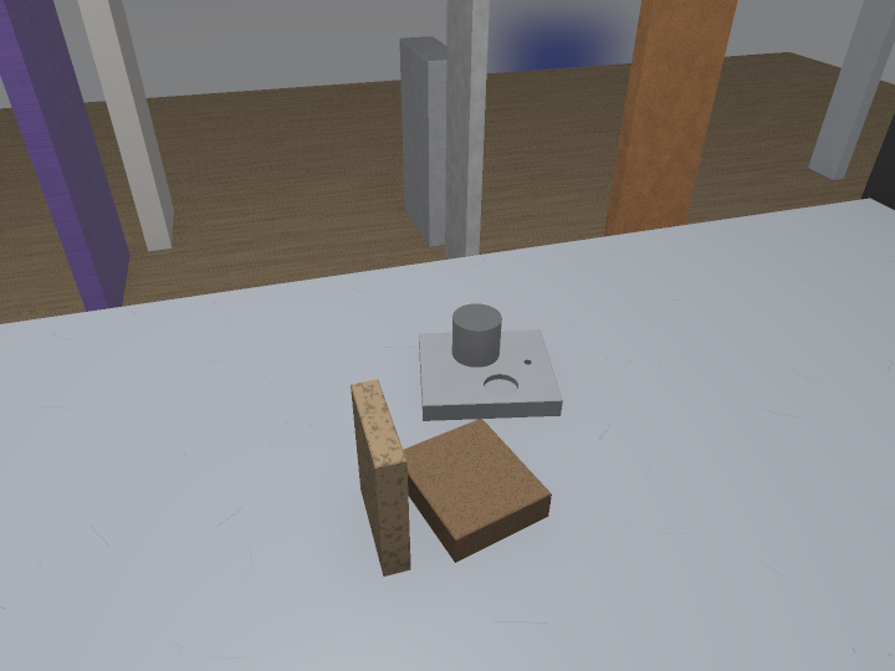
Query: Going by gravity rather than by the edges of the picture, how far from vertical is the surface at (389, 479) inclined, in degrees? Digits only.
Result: 0
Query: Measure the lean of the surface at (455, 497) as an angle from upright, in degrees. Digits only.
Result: 90
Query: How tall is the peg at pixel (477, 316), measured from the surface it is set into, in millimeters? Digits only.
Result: 35
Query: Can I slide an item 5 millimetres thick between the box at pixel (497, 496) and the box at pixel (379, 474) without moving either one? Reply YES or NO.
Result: YES.
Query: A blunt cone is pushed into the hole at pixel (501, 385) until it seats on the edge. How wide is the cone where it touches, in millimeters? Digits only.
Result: 26
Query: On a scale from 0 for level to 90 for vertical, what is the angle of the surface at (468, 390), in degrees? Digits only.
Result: 0
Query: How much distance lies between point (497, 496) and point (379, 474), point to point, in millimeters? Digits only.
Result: 99
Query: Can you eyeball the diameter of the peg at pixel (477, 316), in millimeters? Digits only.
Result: 38
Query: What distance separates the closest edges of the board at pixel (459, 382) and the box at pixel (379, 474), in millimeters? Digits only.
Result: 66
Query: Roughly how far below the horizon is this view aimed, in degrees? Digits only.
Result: 35
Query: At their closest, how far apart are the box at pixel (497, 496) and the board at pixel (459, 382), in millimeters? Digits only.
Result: 22
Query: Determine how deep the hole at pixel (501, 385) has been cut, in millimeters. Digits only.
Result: 5
